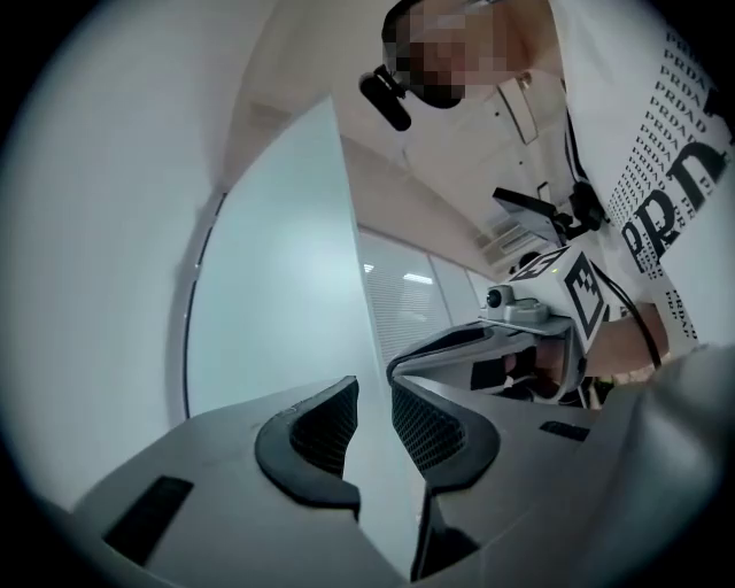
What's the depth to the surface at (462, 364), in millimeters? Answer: 88 mm, roughly.
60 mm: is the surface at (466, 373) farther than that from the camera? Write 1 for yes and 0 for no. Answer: 1
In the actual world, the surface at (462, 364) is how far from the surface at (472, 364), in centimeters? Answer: approx 0.6 cm
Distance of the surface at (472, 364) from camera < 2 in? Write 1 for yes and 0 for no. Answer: 0
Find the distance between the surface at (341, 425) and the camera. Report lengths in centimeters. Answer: Roughly 8.3 cm from the viewpoint.
